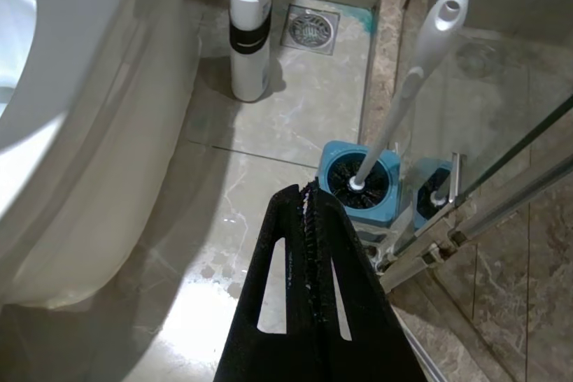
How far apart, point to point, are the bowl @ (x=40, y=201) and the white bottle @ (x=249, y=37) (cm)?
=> 42.3cm
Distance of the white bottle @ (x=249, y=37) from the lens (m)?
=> 0.651m
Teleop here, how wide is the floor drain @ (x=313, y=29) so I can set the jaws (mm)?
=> 100mm
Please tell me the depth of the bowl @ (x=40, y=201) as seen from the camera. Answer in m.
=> 0.348m
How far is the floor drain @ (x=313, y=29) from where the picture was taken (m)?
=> 0.862m
